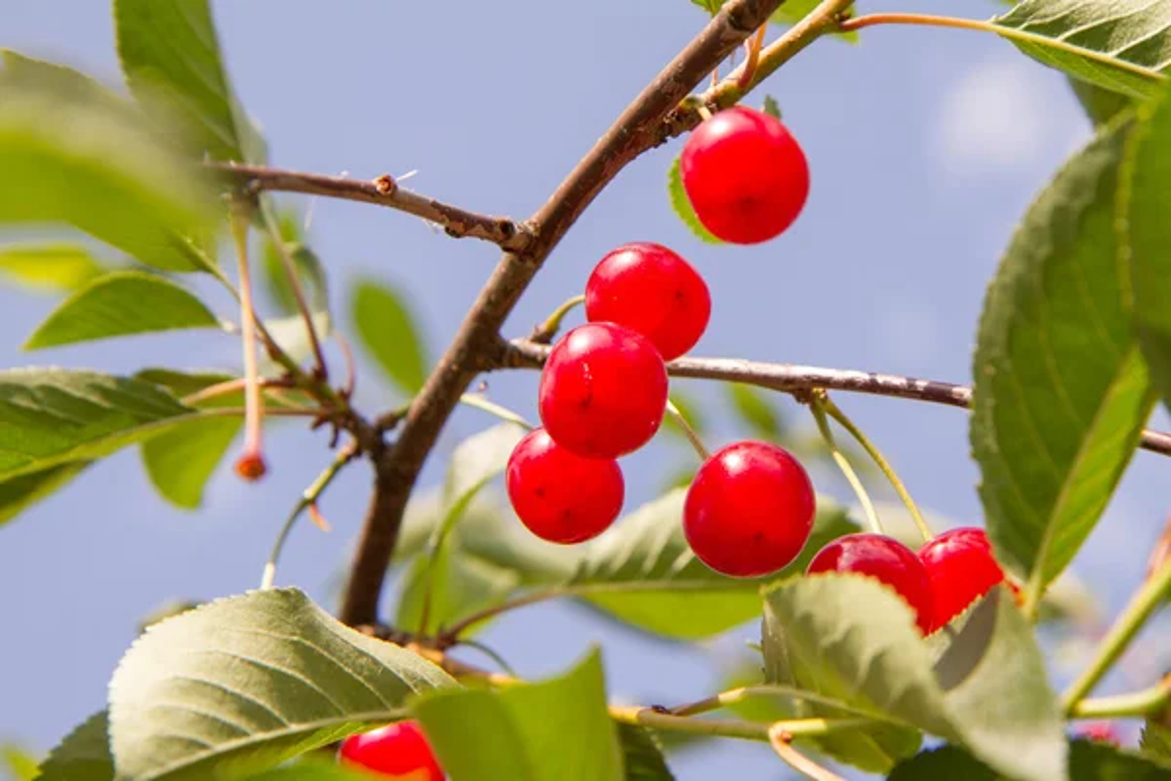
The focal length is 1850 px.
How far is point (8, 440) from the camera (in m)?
0.328
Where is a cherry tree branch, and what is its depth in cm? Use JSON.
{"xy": [383, 198], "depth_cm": 22.9}
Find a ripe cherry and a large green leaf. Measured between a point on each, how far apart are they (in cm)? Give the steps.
Ripe cherry: at (744, 176), depth ≈ 27.4 cm
Large green leaf: at (1056, 373), depth ≈ 21.0 cm
Offset in the image plane ≈ 4.2 cm
Depth offset = 27.4 − 21.0 = 6.4 cm
Distance = √(offset in the image plane² + depth offset²) = √(4.2² + 6.4²) = 7.7 cm
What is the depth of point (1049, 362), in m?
0.210
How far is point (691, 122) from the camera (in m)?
0.286
